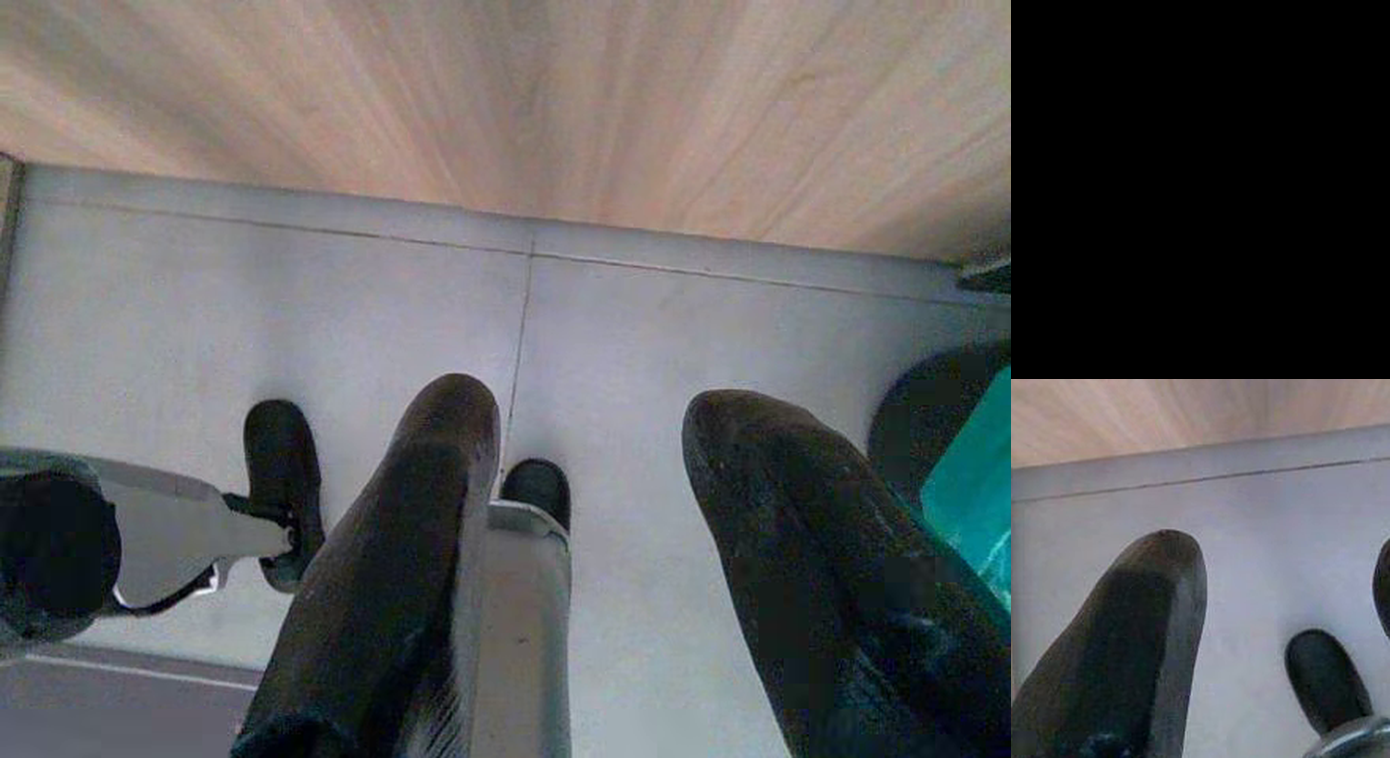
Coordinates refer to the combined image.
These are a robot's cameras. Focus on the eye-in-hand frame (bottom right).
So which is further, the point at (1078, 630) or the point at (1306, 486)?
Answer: point at (1306, 486)
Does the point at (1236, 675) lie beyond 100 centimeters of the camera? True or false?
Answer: False
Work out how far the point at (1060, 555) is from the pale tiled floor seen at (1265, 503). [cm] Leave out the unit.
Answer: 24.3
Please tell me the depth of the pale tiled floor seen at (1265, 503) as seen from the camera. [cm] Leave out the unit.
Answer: 68.4
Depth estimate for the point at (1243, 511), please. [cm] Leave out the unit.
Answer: 68.7
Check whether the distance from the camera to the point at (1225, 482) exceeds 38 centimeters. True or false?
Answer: True
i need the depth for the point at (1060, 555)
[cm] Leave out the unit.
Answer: 71.3
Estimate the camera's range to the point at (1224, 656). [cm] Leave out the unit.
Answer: 69.2
